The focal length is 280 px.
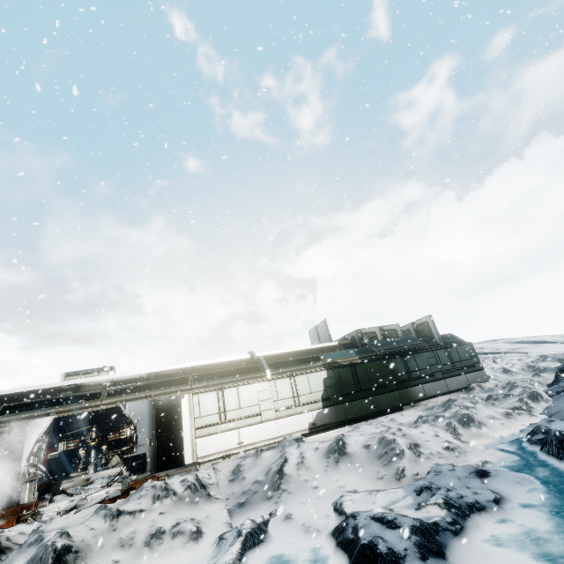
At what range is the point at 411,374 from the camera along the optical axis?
649 inches

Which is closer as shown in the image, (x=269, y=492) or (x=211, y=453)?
(x=269, y=492)

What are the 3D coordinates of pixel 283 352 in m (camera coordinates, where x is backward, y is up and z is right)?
(-17.91, -4.45, 0.08)

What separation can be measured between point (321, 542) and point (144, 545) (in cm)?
412

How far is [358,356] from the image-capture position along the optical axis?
1658 centimetres

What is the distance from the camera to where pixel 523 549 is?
185 inches

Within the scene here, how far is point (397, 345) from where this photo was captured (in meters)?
16.8

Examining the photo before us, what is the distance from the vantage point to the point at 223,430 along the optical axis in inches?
484

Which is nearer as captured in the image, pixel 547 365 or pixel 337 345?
pixel 337 345

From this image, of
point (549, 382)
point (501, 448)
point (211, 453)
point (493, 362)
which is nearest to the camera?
point (501, 448)

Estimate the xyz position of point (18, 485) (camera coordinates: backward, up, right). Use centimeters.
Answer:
(-978, -705, -912)

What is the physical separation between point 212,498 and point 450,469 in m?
6.89

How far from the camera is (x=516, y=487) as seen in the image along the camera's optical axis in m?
6.37

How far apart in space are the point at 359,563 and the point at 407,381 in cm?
1309

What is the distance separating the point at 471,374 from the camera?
17.8 m

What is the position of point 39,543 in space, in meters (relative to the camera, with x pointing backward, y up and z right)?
(-6.64, -6.15, -5.72)

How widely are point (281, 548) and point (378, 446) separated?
4660 millimetres

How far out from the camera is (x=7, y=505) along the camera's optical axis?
30.3 ft

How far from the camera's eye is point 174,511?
7.72 metres

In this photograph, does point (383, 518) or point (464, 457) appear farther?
point (464, 457)

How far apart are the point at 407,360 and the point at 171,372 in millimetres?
13472

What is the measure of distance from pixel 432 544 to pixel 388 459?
4.26 meters

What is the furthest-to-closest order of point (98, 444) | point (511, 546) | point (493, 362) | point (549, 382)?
point (493, 362) → point (98, 444) → point (549, 382) → point (511, 546)
